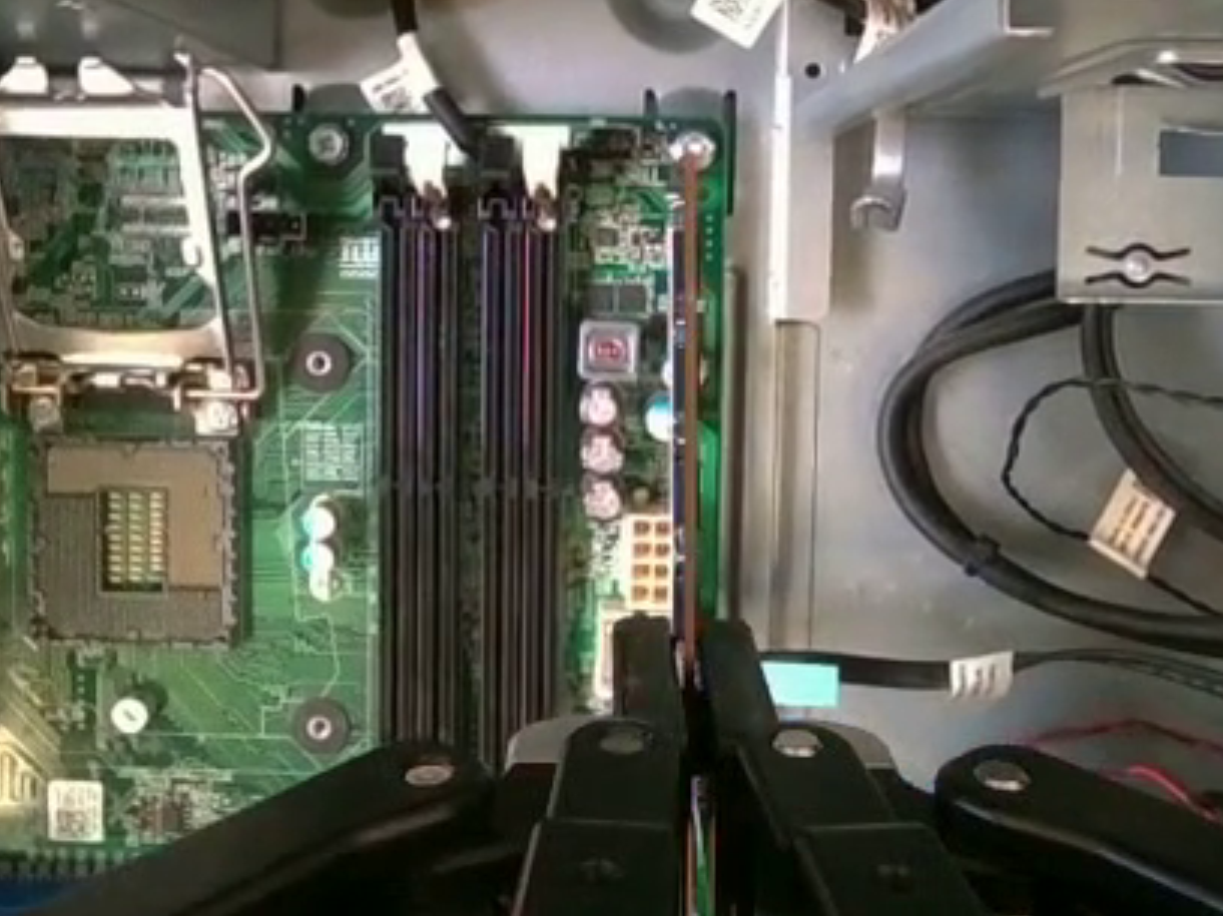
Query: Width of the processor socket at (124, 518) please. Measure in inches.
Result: 1.6
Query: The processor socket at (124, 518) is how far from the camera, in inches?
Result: 9.4
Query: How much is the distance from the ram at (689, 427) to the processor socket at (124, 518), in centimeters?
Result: 11.6
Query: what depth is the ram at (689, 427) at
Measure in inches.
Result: 9.1
